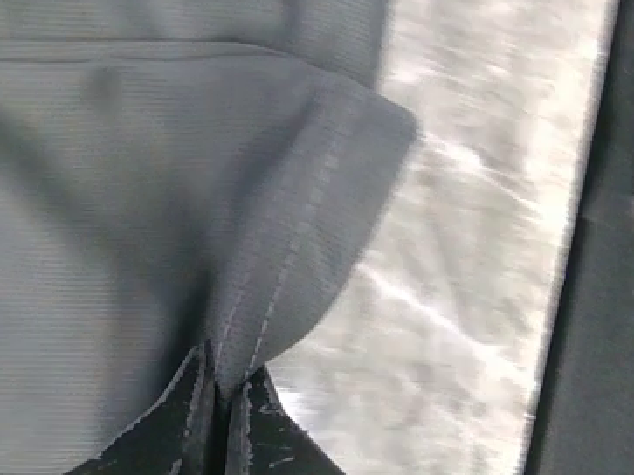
Q: how far away is the spot at pixel <622, 137> from the spot at pixel <191, 208>
Report lengths in centimeters.
A: Roughly 10.9 cm in a straight line.
Q: how far away is the spot at pixel <194, 299> from the spot at pixel <37, 463>
Report lengths in centimeters.
A: Roughly 5.0 cm in a straight line.
Q: how far away is the spot at pixel <9, 222> from the spot at pixel <130, 48>
Report lengths in centimeters.
A: Roughly 4.6 cm in a straight line.
Q: The spot at pixel <294, 89> is how far from the camera in centimeters?
A: I'd estimate 15.4 cm.
Q: How far into the scene is the spot at pixel <622, 137>, counting from the camera in centimeters?
A: Looks like 17.8 cm.
